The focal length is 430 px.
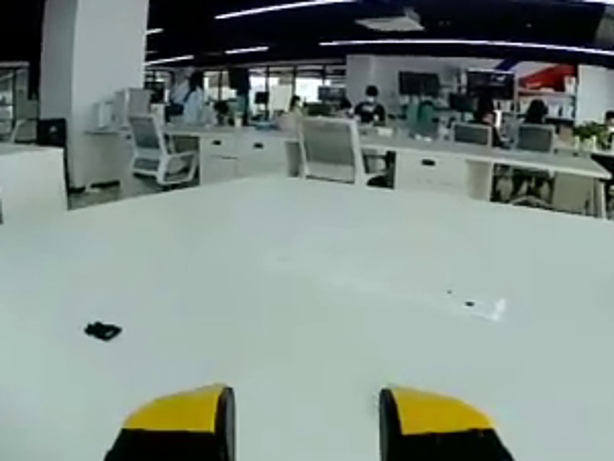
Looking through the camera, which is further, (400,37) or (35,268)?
(400,37)

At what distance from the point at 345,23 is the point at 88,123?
3164 mm

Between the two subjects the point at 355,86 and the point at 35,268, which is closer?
the point at 35,268

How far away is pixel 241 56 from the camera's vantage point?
4908mm

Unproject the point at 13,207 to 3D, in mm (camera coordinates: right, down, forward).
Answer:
(-1495, -98, 1826)

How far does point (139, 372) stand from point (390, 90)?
15.815ft

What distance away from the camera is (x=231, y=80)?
15.875 feet

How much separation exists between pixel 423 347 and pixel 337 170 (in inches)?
92.37

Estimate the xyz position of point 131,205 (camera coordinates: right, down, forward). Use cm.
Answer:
(-34.5, -4.7, 80.0)

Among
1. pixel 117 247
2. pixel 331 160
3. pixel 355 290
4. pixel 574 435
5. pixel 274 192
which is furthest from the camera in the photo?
pixel 331 160

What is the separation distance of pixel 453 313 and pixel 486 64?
4949 mm

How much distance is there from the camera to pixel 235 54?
4911 mm

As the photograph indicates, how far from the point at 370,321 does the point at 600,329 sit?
222mm

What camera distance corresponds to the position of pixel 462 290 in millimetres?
430

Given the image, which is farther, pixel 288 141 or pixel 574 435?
pixel 288 141

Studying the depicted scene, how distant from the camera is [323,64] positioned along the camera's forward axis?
15.611 feet

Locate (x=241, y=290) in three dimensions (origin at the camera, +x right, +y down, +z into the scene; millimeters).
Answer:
(-66, 61, 428)

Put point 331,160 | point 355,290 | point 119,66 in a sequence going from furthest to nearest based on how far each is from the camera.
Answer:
point 119,66 → point 331,160 → point 355,290

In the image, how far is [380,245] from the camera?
22.94 inches

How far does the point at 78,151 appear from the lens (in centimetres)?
419.3

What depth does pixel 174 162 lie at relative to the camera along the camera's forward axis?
11.000ft

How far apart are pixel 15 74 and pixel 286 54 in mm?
3594

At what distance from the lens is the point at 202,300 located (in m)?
0.40
